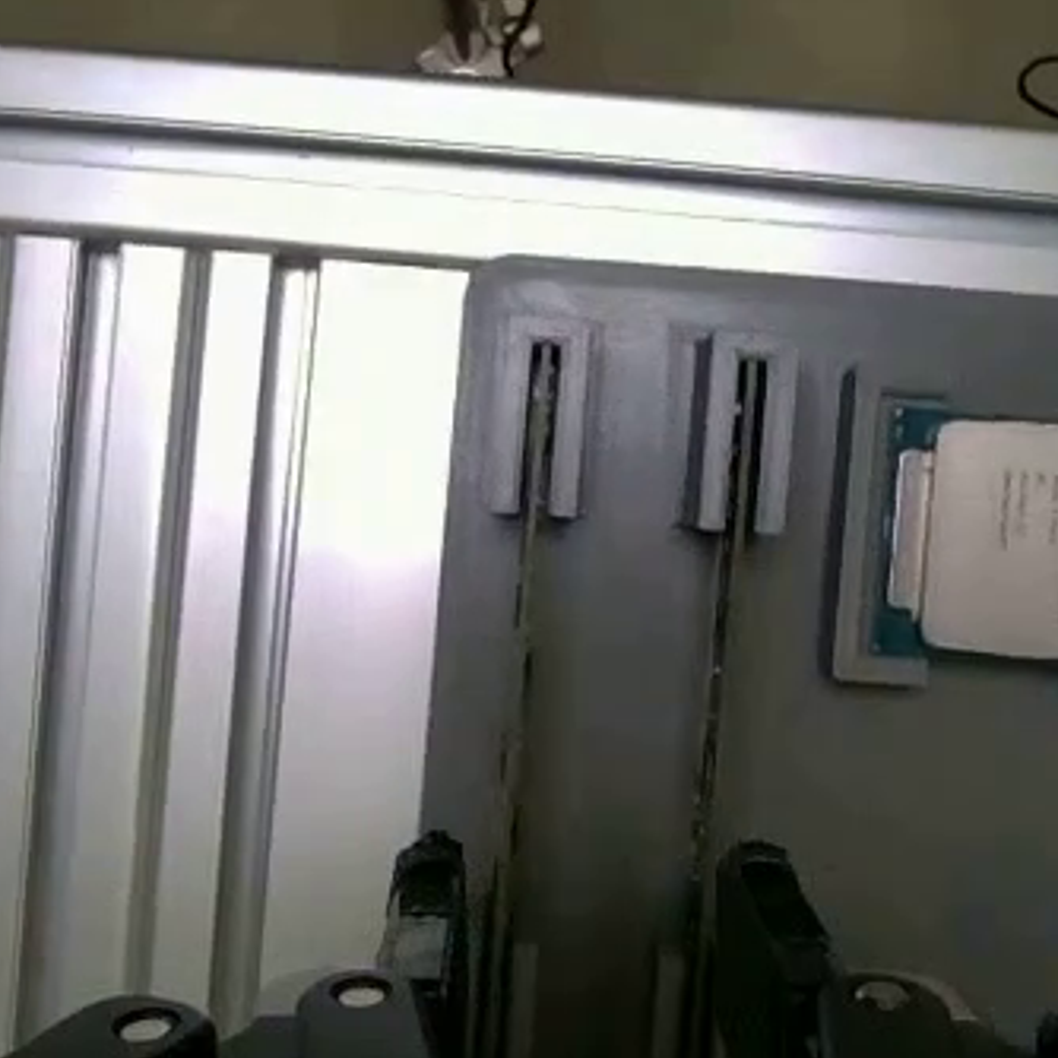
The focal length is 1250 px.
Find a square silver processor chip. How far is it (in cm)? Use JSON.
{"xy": [1018, 546], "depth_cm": 22.1}
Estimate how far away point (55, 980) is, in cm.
24.9
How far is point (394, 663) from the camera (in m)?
0.244
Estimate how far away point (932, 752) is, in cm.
23.5
